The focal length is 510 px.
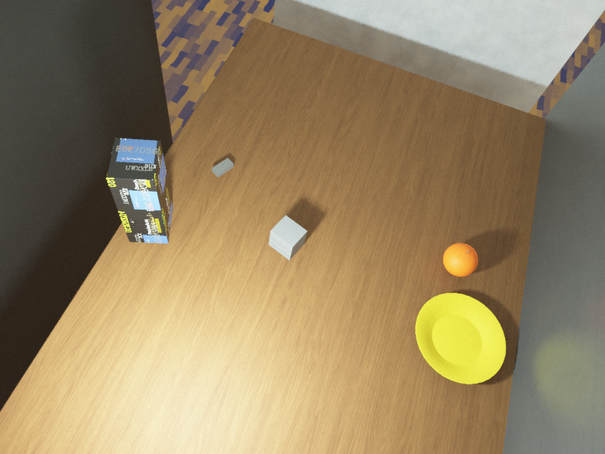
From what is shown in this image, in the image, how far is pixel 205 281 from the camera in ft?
2.977

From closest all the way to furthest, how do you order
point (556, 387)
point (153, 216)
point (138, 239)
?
point (556, 387) → point (153, 216) → point (138, 239)

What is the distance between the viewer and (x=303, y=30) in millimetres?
1491

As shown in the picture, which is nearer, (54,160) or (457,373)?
(457,373)

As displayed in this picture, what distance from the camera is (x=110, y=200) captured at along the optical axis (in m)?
1.543

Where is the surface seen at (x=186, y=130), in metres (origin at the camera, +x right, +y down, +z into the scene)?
(-0.245, -0.204, 1.069)

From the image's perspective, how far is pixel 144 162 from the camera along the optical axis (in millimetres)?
773

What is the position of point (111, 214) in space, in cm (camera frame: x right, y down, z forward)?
(-59.9, -3.9, 158.7)

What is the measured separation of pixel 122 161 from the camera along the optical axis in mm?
769

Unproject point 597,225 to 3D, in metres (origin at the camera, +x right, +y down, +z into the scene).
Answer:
(0.462, -0.002, 0.792)

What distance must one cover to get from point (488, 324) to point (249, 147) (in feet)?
1.918

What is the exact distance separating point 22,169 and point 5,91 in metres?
0.190

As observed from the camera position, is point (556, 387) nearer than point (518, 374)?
Yes

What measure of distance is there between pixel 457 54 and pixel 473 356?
860 mm

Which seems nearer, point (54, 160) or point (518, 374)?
point (518, 374)

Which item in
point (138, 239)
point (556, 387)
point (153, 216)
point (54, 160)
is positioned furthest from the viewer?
point (54, 160)

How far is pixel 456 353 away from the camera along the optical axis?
2.935 ft

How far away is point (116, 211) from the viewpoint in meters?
1.611

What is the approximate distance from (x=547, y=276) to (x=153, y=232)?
2.313 feet

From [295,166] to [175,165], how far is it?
9.59 inches

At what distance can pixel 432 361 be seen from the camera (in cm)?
86.9

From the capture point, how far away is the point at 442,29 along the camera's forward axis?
133.7 cm

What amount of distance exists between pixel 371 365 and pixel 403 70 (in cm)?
73.6
